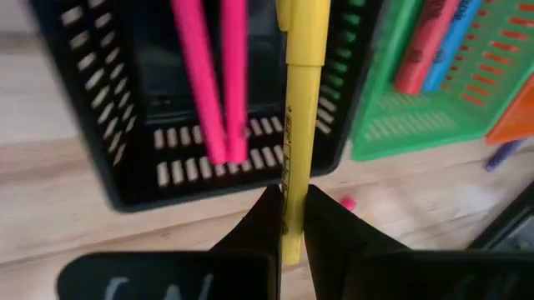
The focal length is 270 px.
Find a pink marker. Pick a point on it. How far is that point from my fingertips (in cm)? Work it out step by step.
Where the fingertips would meet: at (294, 199), depth ≈ 11.0 cm
Pink marker: at (203, 79), depth ≈ 11.7 cm
Forward = object depth - fingertip depth = 11.7 - 11.0 = 0.7 cm
Right of the fingertips ≈ -3.9 cm
Down from the fingertips ≈ -5.1 cm
Distance = √(forward² + right² + down²) = √(0.7² + (-3.9)² + (-5.1)²) = 6.5 cm
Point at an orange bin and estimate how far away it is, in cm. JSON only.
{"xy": [514, 127], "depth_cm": 20.9}
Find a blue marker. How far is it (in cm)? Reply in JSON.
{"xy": [455, 32], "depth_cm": 16.8}
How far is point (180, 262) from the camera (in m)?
0.035
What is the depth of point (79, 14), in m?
0.085
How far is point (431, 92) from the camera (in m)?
0.196
